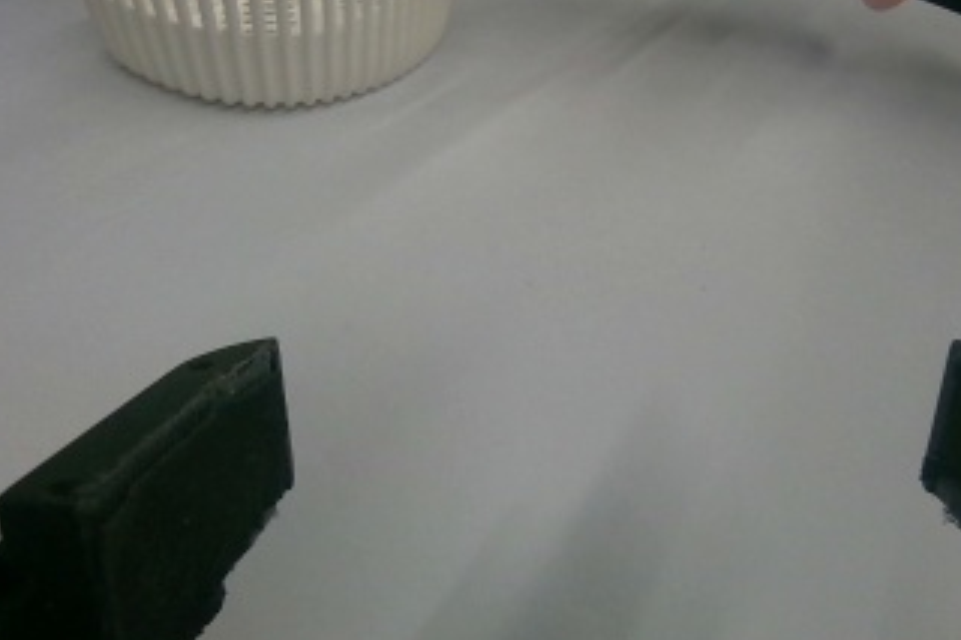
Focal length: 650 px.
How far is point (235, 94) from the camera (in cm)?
23.7
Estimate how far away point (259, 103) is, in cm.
24.4
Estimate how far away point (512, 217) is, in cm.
23.6
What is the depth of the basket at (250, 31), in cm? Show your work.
Physical size ≈ 12.7 cm
Edge pixels: (100, 33), (442, 33)
Size in pixels = 442 - 100 = 342 px
Distance = focal length · physical size / size in pixels = 650 · 12.7 / 342 = 24.1 cm
